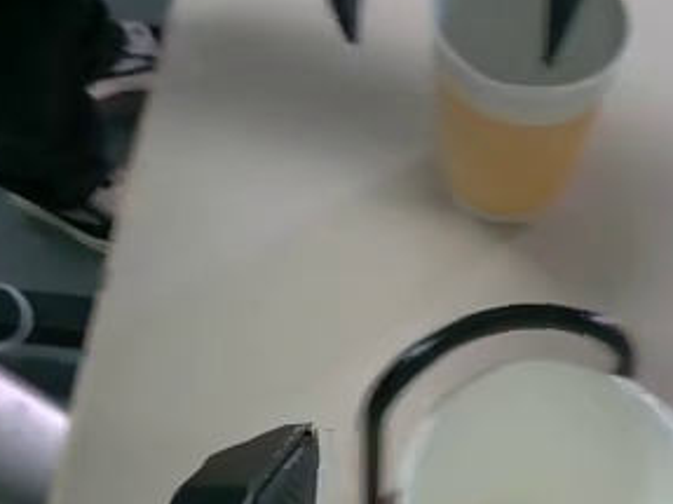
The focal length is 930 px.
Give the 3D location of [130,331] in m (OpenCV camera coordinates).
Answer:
(-0.076, 0.030, 0.350)

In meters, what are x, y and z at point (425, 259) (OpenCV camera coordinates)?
(0.035, 0.003, 0.368)

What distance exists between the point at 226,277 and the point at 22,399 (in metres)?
0.206

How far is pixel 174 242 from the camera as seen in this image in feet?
1.221

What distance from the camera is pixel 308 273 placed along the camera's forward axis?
0.364 m

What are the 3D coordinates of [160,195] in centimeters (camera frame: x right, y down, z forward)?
(-7.0, -2.2, 38.5)

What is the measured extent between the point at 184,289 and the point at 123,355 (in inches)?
1.36

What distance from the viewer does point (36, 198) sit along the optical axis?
1.286m

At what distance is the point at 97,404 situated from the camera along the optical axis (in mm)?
332

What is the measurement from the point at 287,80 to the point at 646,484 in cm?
25.2

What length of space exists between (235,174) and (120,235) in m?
0.053

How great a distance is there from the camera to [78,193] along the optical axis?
128.1cm

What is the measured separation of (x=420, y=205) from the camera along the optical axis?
1.256 feet

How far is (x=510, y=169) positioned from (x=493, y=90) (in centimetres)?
4.3

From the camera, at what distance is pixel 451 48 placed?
1.130ft

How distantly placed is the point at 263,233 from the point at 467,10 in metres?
0.115

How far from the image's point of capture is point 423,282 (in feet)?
1.185

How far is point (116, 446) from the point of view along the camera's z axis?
32.3 cm
